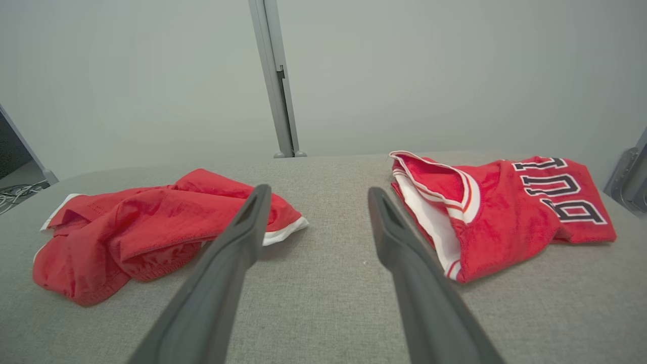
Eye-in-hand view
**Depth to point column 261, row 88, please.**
That's 26.8 inches.

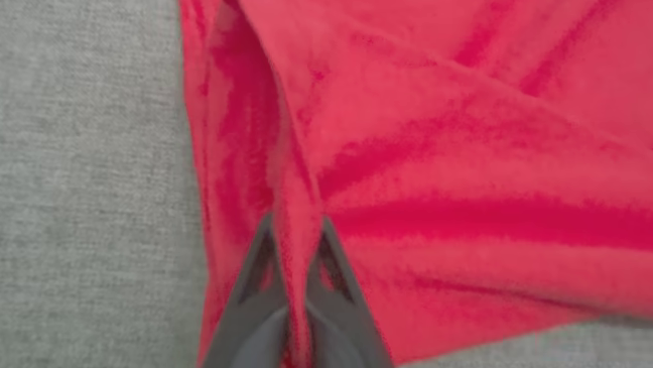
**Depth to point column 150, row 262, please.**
That's 4.7 inches.

